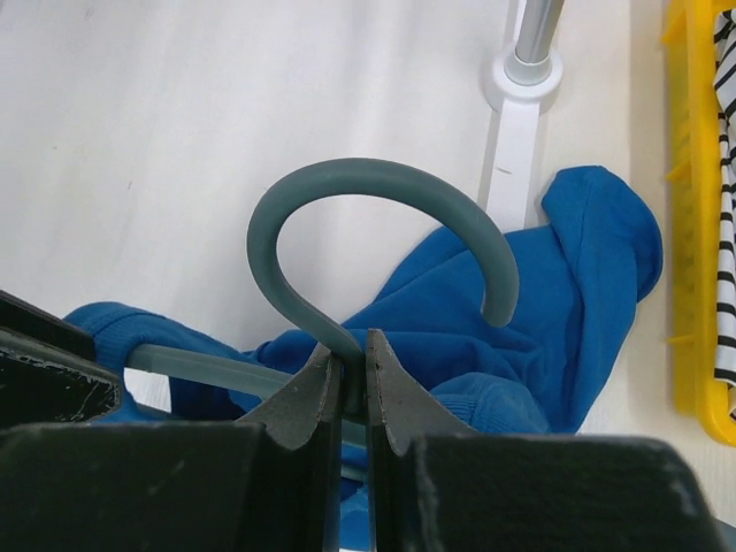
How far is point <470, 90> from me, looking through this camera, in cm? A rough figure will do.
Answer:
38 centimeters
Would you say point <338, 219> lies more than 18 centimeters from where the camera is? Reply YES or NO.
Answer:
YES
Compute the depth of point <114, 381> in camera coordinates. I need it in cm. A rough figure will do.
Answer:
14 centimeters
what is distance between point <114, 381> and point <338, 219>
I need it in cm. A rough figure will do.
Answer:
24 centimeters
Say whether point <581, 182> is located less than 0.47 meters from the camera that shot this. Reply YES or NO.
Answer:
YES
